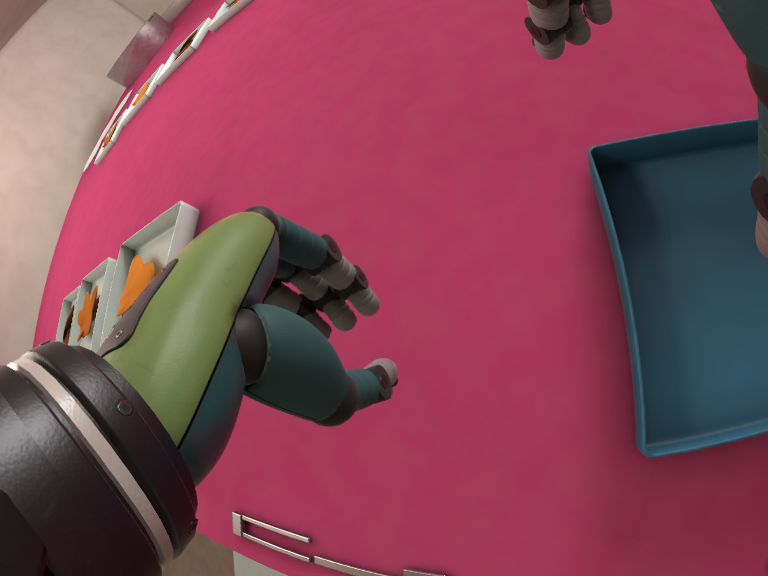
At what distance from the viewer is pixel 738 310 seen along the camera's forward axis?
0.663 ft

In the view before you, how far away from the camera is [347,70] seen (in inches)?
22.43

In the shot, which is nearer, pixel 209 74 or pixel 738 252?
pixel 738 252

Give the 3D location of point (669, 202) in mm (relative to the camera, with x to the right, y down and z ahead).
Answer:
(259, -78, 257)

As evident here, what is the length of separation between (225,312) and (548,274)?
11.37 inches

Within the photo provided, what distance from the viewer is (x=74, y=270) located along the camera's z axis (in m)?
1.400

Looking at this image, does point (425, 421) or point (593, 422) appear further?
point (425, 421)

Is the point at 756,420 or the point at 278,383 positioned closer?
the point at 278,383

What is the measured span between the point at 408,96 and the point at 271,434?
486 millimetres

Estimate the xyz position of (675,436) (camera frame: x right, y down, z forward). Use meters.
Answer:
(0.229, 0.116, 0.207)

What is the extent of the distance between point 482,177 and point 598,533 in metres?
0.360

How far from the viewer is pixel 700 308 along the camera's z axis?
22.3 cm

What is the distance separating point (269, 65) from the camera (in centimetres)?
76.4

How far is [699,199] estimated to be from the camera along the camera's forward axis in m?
0.240

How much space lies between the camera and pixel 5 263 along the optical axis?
89.90 inches

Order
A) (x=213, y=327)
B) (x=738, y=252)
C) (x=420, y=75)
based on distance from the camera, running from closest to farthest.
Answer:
1. (x=213, y=327)
2. (x=738, y=252)
3. (x=420, y=75)

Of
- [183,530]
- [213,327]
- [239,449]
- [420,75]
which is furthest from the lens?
[420,75]

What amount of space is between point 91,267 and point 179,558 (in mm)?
1681

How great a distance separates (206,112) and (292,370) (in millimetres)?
1067

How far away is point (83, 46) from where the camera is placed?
2.958 metres

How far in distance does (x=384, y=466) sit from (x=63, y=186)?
4.663 m

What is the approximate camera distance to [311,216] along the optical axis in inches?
19.29

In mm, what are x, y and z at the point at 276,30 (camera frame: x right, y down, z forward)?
(-311, -745, 849)
